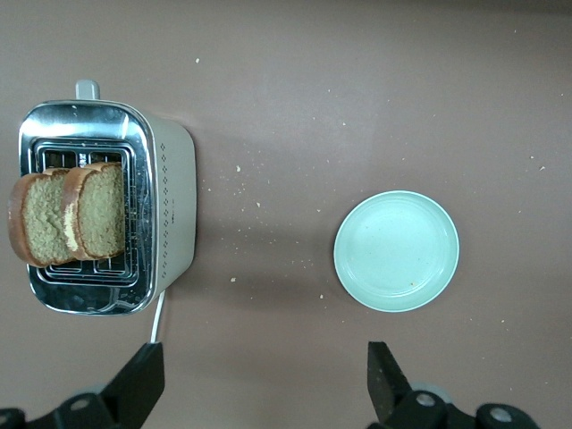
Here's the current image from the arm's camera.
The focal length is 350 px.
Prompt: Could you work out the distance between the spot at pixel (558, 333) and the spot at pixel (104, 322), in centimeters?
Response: 78.5

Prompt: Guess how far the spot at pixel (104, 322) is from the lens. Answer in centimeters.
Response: 60.1

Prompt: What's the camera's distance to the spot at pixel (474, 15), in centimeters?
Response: 51.8

